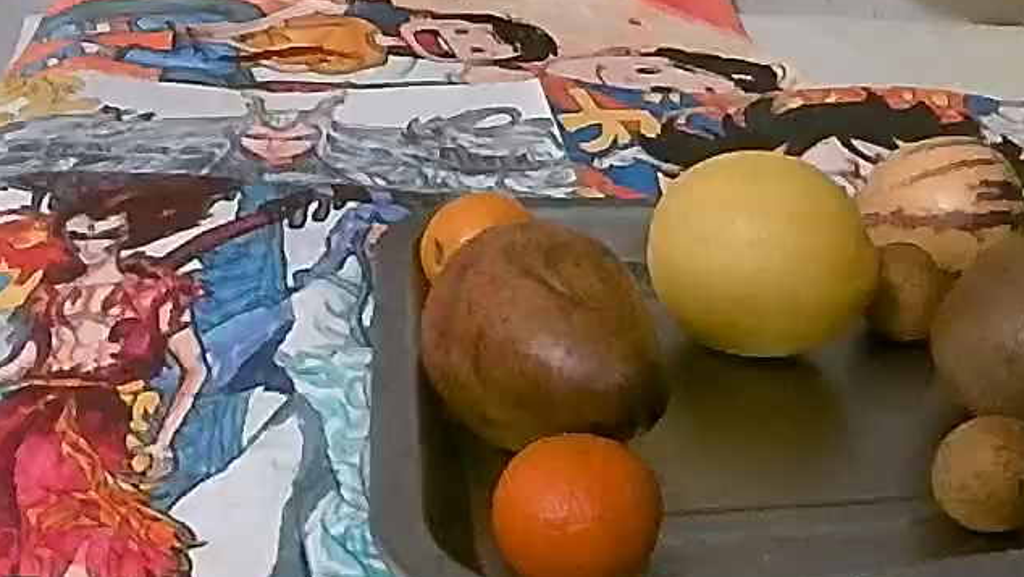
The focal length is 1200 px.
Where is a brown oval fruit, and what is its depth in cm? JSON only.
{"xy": [537, 340], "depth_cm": 25.2}
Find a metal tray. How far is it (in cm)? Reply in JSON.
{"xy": [788, 464], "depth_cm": 27.9}
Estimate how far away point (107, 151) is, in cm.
43.0
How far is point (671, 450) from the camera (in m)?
0.284
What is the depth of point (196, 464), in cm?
28.2
